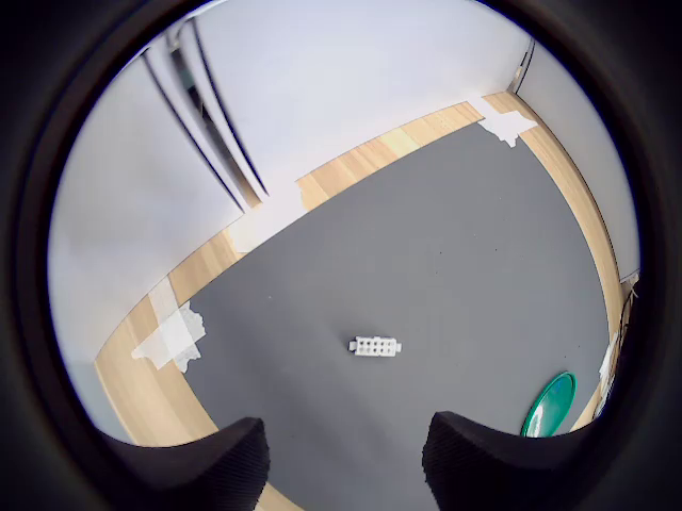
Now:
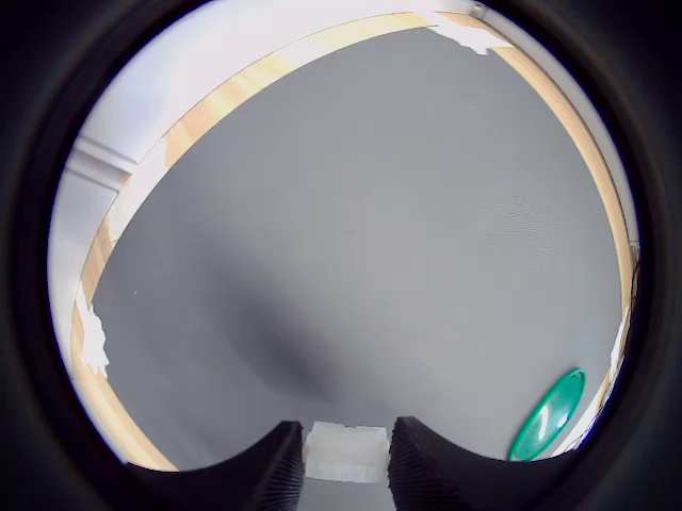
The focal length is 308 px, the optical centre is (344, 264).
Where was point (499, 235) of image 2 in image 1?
[513, 280]
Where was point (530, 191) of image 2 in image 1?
[534, 253]
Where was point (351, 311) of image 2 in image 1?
[435, 318]
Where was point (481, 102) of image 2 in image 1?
[511, 194]
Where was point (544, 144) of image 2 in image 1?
[548, 219]
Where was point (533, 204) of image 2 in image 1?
[535, 261]
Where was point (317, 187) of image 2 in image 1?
[420, 246]
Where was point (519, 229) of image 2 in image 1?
[525, 276]
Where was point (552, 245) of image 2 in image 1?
[545, 286]
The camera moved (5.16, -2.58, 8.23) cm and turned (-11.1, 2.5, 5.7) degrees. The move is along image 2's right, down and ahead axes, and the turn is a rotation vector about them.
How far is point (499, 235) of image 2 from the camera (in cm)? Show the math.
Match in image 1: (513, 280)
Lens distortion: too large to triangulate
Depth by eye: about 11.9 cm
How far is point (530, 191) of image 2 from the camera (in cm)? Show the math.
Match in image 1: (534, 253)
Lens distortion: too large to triangulate
Depth by eye: about 12.0 cm
